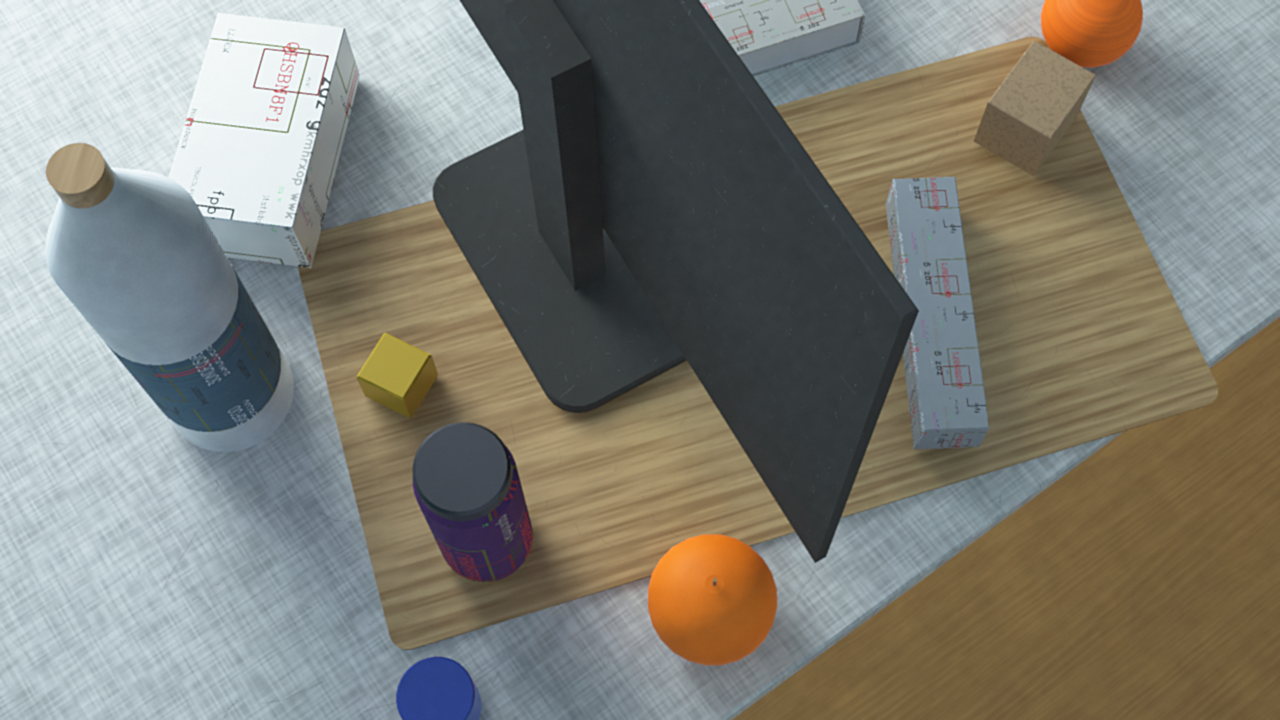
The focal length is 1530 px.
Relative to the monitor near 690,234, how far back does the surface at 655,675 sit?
0.157 m more distance.
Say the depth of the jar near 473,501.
0.877 m.
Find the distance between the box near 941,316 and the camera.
About 1.040 m.
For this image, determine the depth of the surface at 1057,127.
Somewhere near 1.078 m.
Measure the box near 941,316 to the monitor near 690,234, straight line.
That's roughly 0.278 m.
